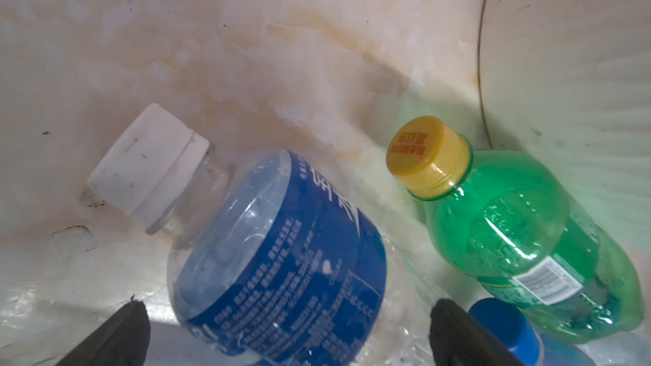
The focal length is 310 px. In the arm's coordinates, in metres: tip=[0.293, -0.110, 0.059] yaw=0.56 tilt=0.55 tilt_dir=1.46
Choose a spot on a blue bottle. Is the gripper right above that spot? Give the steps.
Blue bottle: pixel (279, 264)
Spot straight below the gripper: (283, 323)
Error right in the image ≈ -0.006 m
Error up in the image ≈ 0.023 m
Image right, in the arm's axes = (cos(yaw), sin(yaw)) = (cos(0.56), sin(0.56)) = (0.847, 0.531)
Image up, in the arm's axes = (-sin(yaw), cos(yaw)) = (-0.531, 0.847)
Move = error right * image right + error up * image up = -0.006 * (0.847, 0.531) + 0.023 * (-0.531, 0.847) = (-0.017, 0.016) m
New position = tip + move = (0.293, -0.110) + (-0.017, 0.016) = (0.276, -0.094) m
Distance to move = sqrt((-0.017)^2 + 0.016^2) = 0.023 m
Lined up (within 0.02 m)? 0.023 >= 0.02, so no
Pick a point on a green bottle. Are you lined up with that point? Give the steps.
Green bottle: pixel (519, 235)
Spot straight below the gripper: (283, 323)
Error right in the image ≈ 0.101 m
Error up in the image ≈ 0.014 m
Image right, in the arm's axes = (cos(yaw), sin(yaw)) = (cos(0.56), sin(0.56)) = (0.847, 0.531)
Image up, in the arm's axes = (-sin(yaw), cos(yaw)) = (-0.531, 0.847)
Move = error right * image right + error up * image up = 0.101 * (0.847, 0.531) + 0.014 * (-0.531, 0.847) = (0.078, 0.065) m
New position = tip + move = (0.293, -0.110) + (0.078, 0.065) = (0.371, -0.045) m
Distance to move = sqrt(0.078^2 + 0.065^2) = 0.102 m
Lined up (within 0.02 m)? 0.102 >= 0.02, so no
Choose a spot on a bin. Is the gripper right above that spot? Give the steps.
Bin: pixel (605, 73)
Spot straight below the gripper: (283, 323)
Error right in the image ≈ 0.140 m
Error up in the image ≈ 0.076 m
Image right, in the arm's axes = (cos(yaw), sin(yaw)) = (cos(0.56), sin(0.56)) = (0.847, 0.531)
Image up, in the arm's axes = (-sin(yaw), cos(yaw)) = (-0.531, 0.847)
Move = error right * image right + error up * image up = 0.140 * (0.847, 0.531) + 0.076 * (-0.531, 0.847) = (0.078, 0.139) m
New position = tip + move = (0.293, -0.110) + (0.078, 0.139) = (0.371, 0.029) m
Distance to move = sqrt(0.078^2 + 0.139^2) = 0.159 m
Lined up (within 0.02 m)? 0.159 >= 0.02, so no
